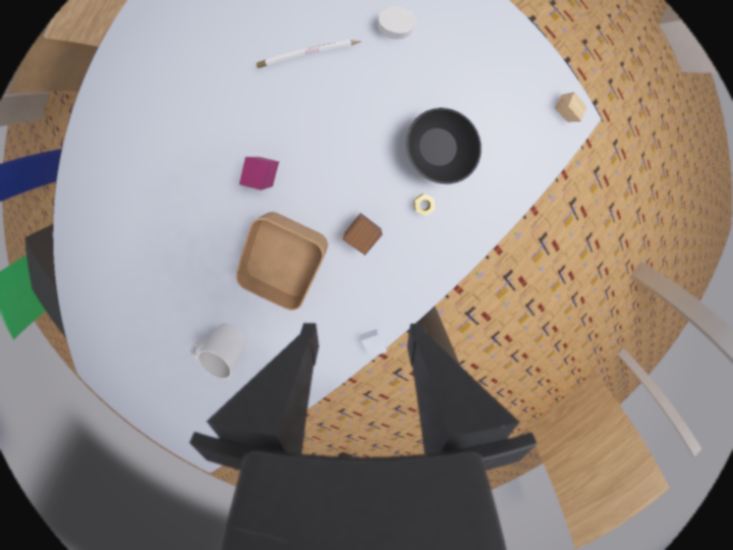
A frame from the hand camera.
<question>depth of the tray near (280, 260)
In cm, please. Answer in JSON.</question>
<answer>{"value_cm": 36.4}</answer>
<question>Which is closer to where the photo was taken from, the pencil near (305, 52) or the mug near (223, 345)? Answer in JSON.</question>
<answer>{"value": "pencil"}</answer>
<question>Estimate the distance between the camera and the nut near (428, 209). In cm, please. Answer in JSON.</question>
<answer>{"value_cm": 32.7}</answer>
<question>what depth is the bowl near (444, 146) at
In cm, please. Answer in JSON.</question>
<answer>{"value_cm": 29.4}</answer>
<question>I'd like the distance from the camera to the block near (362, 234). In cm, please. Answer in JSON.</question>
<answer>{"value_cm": 31.4}</answer>
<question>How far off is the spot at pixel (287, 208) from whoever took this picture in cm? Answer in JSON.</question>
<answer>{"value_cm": 33.3}</answer>
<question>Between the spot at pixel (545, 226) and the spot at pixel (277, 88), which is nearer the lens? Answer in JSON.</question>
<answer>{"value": "spot at pixel (277, 88)"}</answer>
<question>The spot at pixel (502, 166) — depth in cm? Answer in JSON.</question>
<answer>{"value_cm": 30.6}</answer>
